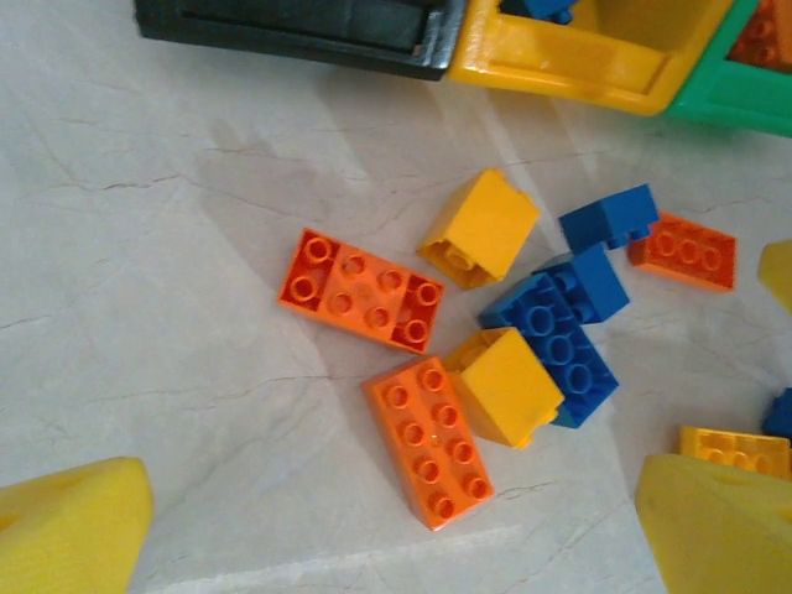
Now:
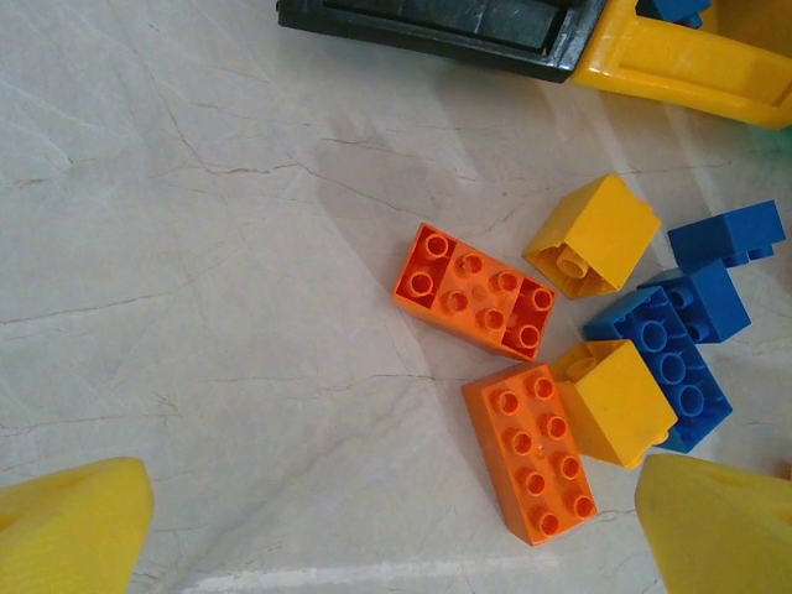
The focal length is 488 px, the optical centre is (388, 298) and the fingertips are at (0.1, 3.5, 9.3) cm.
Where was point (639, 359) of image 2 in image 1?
[523, 345]
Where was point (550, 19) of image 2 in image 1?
[415, 20]
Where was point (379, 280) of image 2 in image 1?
[271, 286]
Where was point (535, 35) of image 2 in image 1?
[404, 36]
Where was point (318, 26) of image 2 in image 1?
[180, 36]
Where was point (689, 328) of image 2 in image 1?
[574, 310]
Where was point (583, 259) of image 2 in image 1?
[465, 252]
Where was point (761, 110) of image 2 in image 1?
[632, 99]
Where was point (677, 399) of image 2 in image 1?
[565, 378]
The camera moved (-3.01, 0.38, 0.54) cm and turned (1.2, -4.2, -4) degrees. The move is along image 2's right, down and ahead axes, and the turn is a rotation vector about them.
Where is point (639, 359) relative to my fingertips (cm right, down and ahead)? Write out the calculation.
In image 1: (523, 345)
Lens distortion: small
Corrected for the turn = (523, 345) rotated by (-1.2, 4.2, 4) degrees = (559, 367)
Disparity in x = 559 - 639 = -80 px
Pixels from centre = 559 - 388 = 171 px
Depth = (focal length × move right - pixels from centre × move ahead) / disparity = (488 × (-3.01) - 171 × 0.54) / (-80) = (-1468.88 - 92.34) / (-80) = -1561.22 / (-80) = 19.5 cm
Right of the camera = (x - centre x) × depth / focal length = (639 - 388) × 19.5 / 488 = 10.0 cm
Down from the camera = (y - centre y) × depth / focal length = (359 - 298) × 19.5 / 488 = 2.4 cm
Offset = (right, down, depth) - fingertips = (10.0, 2.4, 19.5) - (0.1, 3.5, 9.3) = (9.9, -1.1, 10.2) cm
Between the fingers? no
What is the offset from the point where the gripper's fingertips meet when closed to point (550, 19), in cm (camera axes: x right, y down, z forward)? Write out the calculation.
In image 1: (415, 20)
Lens distortion: small
Corrected for the turn = (415, 20) rotated by (-1.2, 4.2, 4) degrees = (470, 35)
Disparity in x = 470 - 550 = -80 px
Pixels from centre = 470 - 388 = 82 px
Depth = (focal length × move right - pixels from centre × move ahead) / disparity = (488 × (-3.01) - 82 × 0.54) / (-80) = (-1468.88 - 44.28) / (-80) = -1513.16 / (-80) = 18.9 cm
Right of the camera ≈ 6.3 cm
Down from the camera ≈ -11.0 cm
Offset = (right, down, depth) - fingertips = (6.3, -11.0, 18.9) - (0.1, 3.5, 9.3) = (6.2, -14.5, 9.6) cm
Between the fingers? no
